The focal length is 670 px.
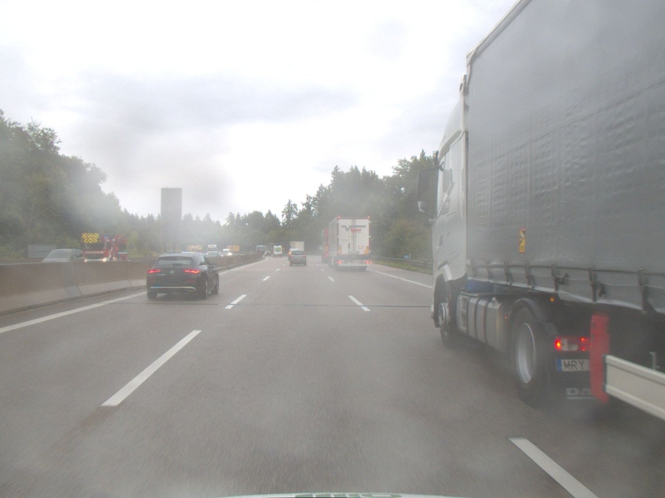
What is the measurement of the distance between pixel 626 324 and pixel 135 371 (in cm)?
566

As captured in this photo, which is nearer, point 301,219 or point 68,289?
point 68,289

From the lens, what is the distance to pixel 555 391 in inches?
212

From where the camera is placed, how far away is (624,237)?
4.92 m

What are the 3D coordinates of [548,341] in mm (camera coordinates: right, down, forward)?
(1729, 710, 5442)

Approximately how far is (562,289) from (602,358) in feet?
1.96

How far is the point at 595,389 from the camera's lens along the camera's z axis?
5457 millimetres

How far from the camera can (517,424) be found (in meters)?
5.76

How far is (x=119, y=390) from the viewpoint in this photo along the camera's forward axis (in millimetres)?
7179

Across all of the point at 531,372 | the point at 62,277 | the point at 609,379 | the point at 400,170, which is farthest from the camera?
the point at 400,170

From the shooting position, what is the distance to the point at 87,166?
62.4 metres

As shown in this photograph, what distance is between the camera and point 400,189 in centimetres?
5026

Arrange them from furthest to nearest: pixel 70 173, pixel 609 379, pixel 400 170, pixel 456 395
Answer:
1. pixel 70 173
2. pixel 400 170
3. pixel 456 395
4. pixel 609 379

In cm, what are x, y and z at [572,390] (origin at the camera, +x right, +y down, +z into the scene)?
(201, 113, 569)

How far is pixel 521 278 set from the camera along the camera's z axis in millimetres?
6880

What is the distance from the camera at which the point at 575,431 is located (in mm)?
5542

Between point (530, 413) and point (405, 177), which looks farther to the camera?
point (405, 177)

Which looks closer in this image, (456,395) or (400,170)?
(456,395)

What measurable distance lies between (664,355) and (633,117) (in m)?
1.59

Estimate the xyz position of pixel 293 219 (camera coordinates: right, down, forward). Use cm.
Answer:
(-297, -210, 5042)

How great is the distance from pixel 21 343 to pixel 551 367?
327 inches

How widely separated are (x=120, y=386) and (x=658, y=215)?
5588 mm

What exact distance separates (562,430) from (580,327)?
0.82m
